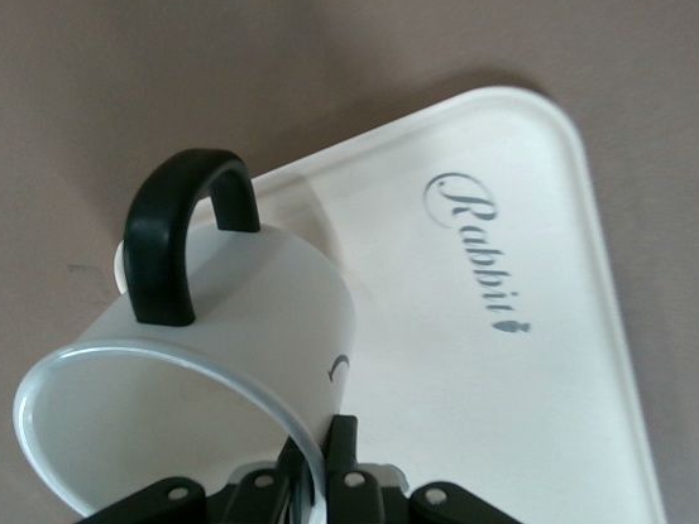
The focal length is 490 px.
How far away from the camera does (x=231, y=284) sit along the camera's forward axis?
144 mm

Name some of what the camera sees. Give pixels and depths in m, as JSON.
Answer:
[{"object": "cup", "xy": [249, 333], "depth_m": 0.133}]

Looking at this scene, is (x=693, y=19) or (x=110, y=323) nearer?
(x=110, y=323)

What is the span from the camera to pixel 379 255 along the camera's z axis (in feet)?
0.739

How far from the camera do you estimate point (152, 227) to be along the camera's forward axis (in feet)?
0.376

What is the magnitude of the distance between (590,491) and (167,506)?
0.258 metres

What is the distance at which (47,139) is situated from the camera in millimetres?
229

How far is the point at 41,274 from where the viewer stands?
0.879ft

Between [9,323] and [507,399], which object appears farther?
[9,323]

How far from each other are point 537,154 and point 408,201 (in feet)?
0.178

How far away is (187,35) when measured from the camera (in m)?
0.197

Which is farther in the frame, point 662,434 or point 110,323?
point 662,434

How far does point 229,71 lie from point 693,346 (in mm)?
240

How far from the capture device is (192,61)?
20.1 centimetres

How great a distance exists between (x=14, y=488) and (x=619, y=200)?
0.456 metres

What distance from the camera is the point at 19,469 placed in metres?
0.361

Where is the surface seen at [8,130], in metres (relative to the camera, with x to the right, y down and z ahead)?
(-0.159, -0.061, 0.230)

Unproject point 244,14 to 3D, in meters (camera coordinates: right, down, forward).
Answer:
(-0.040, -0.095, 0.190)
